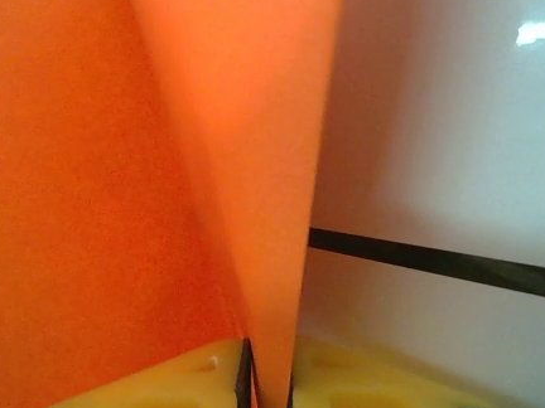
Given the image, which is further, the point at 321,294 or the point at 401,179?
the point at 321,294

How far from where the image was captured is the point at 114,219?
0.111 meters

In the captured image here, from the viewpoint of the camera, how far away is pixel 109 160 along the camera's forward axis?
4.31 inches

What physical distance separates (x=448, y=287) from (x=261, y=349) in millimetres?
31

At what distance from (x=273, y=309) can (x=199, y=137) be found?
3.5cm

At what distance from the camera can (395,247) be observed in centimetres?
7.5

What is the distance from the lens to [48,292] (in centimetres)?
11.0

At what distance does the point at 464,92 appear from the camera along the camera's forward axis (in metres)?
0.058

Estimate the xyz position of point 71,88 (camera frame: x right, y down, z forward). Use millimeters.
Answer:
(-44, -25, 106)

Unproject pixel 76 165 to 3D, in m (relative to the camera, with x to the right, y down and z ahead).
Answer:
(-0.043, -0.009, 0.108)

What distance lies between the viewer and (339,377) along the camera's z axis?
7.4cm

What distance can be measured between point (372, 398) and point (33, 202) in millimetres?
80

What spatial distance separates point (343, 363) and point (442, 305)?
0.018m

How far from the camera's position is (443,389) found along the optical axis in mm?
69

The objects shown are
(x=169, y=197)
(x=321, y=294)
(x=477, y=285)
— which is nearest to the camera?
(x=477, y=285)

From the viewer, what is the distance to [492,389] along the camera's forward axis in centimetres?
7.2

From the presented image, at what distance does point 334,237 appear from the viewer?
0.277 ft

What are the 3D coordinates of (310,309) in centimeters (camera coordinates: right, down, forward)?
(0.7, 2.0, 9.7)

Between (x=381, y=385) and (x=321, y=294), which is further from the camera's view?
(x=321, y=294)

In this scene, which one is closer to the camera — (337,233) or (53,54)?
(337,233)

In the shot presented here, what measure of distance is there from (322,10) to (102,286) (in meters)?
0.078

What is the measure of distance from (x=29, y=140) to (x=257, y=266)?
0.200 feet

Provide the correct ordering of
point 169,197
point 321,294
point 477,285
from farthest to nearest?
point 169,197, point 321,294, point 477,285
